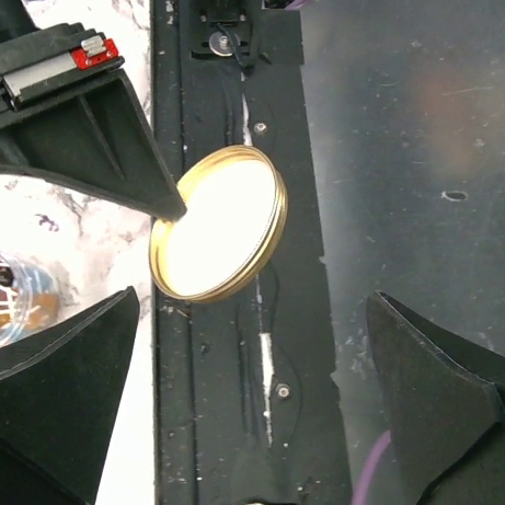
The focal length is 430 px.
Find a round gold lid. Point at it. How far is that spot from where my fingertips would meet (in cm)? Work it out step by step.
Where the fingertips would meet: at (251, 302), depth ≈ 14.9 cm
Round gold lid: at (207, 253), depth ≈ 21.6 cm
Forward = object depth - fingertip depth = 21.6 - 14.9 = 6.7 cm
Right of the fingertips ≈ -2.5 cm
Down from the fingertips ≈ -1.6 cm
Total distance = √(forward² + right² + down²) = √(6.7² + (-2.5)² + (-1.6)²) = 7.3 cm
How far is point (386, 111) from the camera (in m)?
0.428
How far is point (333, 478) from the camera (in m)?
0.345
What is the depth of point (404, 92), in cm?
43.5
